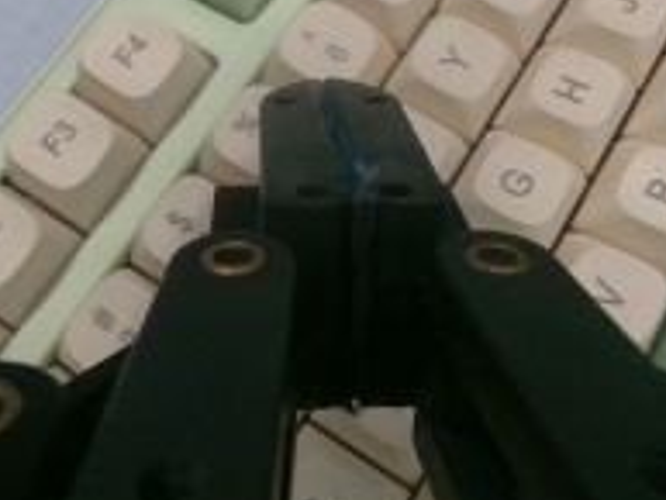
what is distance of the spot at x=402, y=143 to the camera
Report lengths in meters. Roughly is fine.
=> 0.10 m
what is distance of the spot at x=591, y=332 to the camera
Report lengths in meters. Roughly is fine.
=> 0.07 m
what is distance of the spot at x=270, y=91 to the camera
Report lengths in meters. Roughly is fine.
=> 0.12 m
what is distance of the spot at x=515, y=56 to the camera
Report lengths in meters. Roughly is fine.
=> 0.13 m
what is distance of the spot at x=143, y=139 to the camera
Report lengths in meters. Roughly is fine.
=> 0.12 m
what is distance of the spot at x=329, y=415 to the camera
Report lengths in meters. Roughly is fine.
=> 0.11 m
